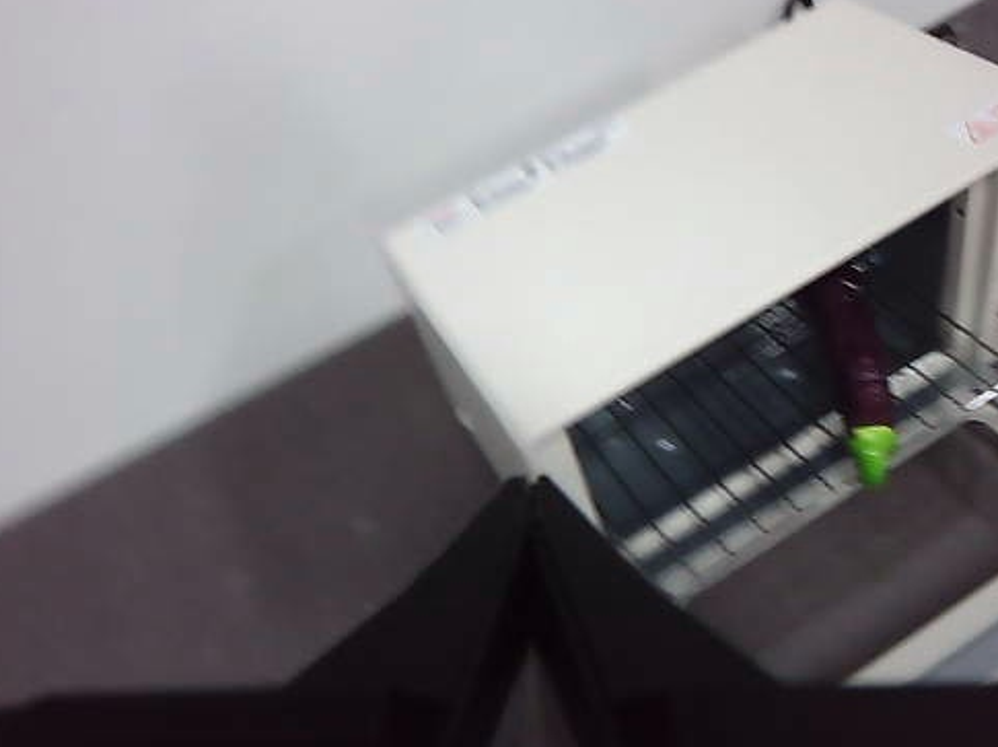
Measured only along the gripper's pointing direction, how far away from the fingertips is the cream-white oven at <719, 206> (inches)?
roughly 16.2 inches

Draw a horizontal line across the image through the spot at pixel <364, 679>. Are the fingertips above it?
yes

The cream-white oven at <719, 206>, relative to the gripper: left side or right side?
right

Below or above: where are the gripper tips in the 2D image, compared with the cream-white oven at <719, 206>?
below

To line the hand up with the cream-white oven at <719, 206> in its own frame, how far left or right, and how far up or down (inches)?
right 4.2 inches; down 2.1 inches

